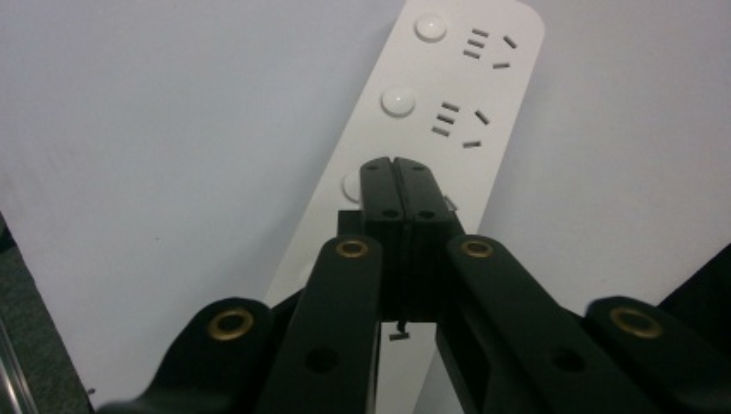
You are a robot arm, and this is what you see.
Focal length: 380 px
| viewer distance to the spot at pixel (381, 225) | 88 millimetres |
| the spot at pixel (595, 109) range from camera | 199 millimetres |
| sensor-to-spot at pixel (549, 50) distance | 210 millimetres |
